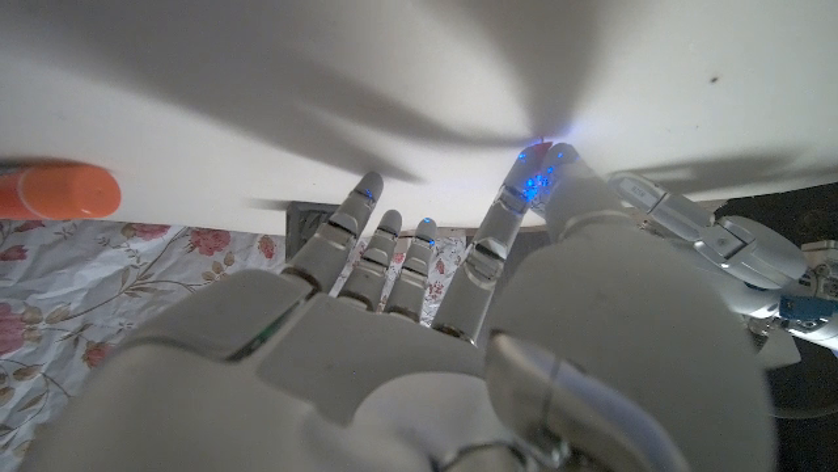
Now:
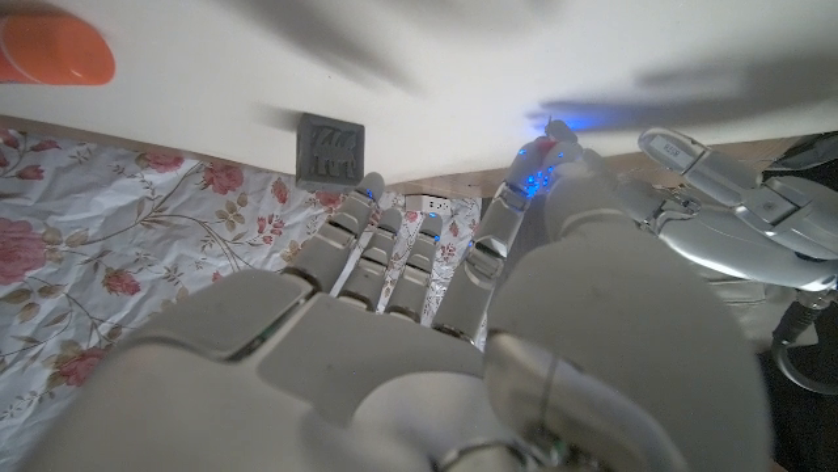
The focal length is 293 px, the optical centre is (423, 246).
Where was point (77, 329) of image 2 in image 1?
[53, 410]
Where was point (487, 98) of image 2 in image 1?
[459, 188]
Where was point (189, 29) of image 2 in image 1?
[190, 164]
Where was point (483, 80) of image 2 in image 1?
[454, 179]
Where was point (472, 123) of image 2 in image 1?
[448, 200]
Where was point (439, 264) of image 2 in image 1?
[427, 302]
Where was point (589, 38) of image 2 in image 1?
hidden
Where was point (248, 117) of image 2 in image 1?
[239, 205]
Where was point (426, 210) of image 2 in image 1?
hidden
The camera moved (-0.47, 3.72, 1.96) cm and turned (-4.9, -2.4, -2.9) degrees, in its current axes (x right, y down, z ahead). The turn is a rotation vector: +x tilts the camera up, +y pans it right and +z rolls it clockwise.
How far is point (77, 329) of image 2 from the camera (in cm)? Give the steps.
In image 1: (53, 410)
Lens distortion: small, but non-square pixels can throw off triangulation
Estimated depth ~ 41.9 cm
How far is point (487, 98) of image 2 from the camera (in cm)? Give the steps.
In image 1: (459, 188)
Lens distortion: small, but non-square pixels can throw off triangulation
Estimated depth ~ 21.3 cm
